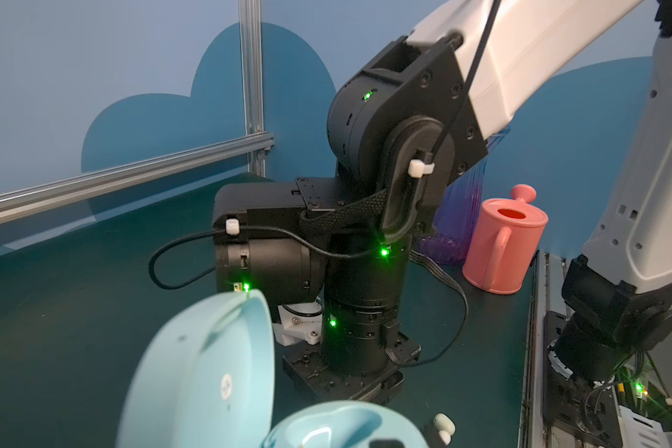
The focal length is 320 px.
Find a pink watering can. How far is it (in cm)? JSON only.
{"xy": [512, 222], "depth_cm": 46.6}
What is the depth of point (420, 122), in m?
0.163
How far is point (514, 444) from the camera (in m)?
0.325
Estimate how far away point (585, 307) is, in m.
0.342
